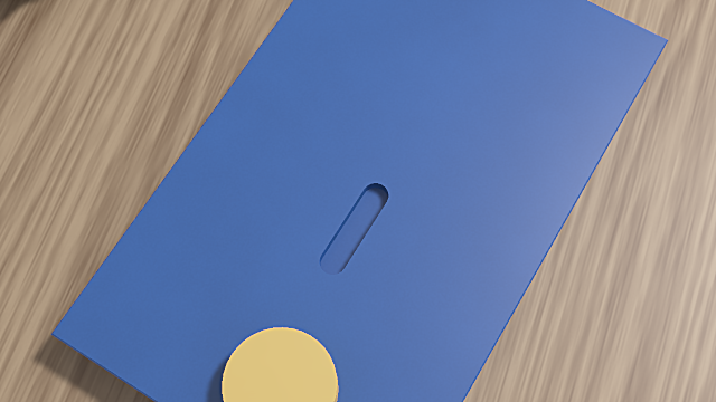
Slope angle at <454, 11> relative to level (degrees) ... 0°
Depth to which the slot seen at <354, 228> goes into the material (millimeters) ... 4 mm
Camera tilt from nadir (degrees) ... 20°
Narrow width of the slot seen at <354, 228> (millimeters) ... 9 mm
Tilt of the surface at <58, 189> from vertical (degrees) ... 90°
